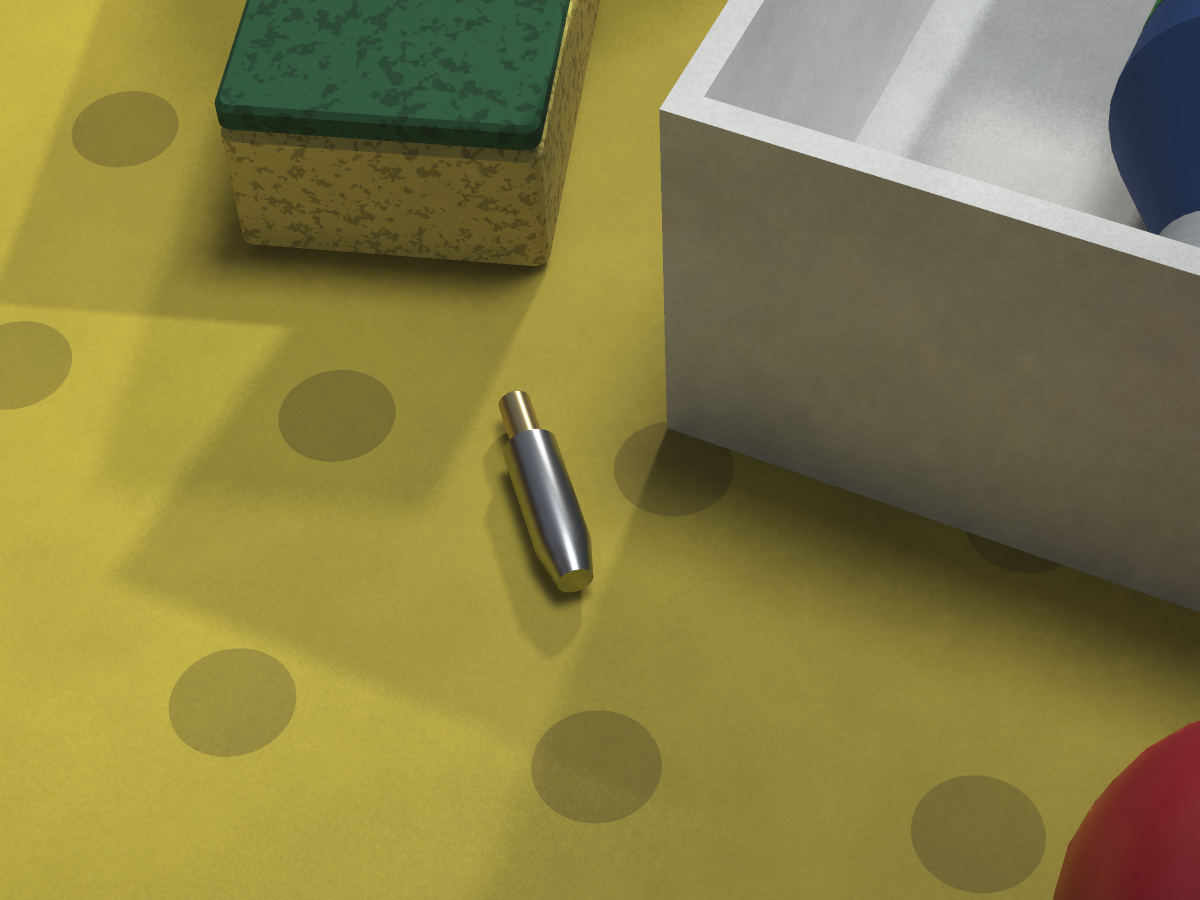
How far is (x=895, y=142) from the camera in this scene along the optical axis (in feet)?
1.542

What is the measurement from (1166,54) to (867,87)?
6.9 cm

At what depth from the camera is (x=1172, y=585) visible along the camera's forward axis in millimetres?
406

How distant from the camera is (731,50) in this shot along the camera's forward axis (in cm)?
38.3

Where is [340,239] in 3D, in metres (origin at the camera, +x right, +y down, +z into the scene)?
(-0.046, -0.037, 0.457)

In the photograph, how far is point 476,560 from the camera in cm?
42.0

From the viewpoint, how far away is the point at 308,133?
0.437m

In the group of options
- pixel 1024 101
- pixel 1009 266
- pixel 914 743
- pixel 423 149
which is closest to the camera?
pixel 1009 266

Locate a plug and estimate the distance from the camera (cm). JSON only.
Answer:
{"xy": [546, 495], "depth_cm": 41.6}

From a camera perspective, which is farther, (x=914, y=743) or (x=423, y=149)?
(x=423, y=149)

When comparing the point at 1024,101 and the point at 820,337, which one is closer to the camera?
the point at 820,337

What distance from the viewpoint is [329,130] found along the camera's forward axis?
436 mm

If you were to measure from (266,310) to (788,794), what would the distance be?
0.133m

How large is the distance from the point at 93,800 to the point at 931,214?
15.5 cm

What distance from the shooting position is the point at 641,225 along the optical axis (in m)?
0.464

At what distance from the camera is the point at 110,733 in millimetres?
402

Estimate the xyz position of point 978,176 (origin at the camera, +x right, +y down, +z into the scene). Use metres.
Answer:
(0.068, -0.049, 0.464)

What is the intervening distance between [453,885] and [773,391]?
95mm
